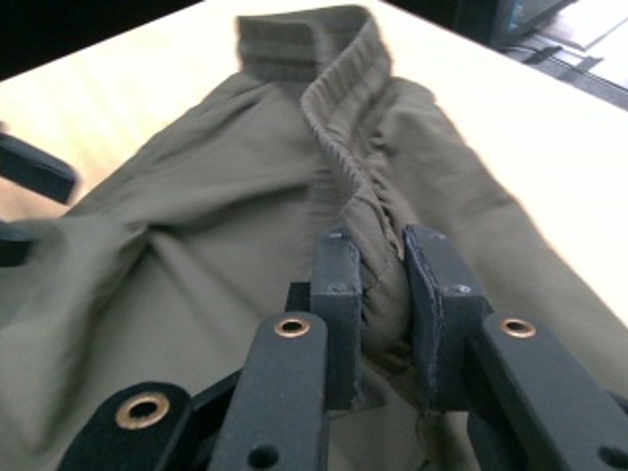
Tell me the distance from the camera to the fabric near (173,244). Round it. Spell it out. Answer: Twenty-six centimetres.
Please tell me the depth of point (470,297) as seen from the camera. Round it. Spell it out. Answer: Eight centimetres.
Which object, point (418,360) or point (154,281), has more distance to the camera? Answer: Point (154,281).
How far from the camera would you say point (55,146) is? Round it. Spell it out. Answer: Thirty-three centimetres.
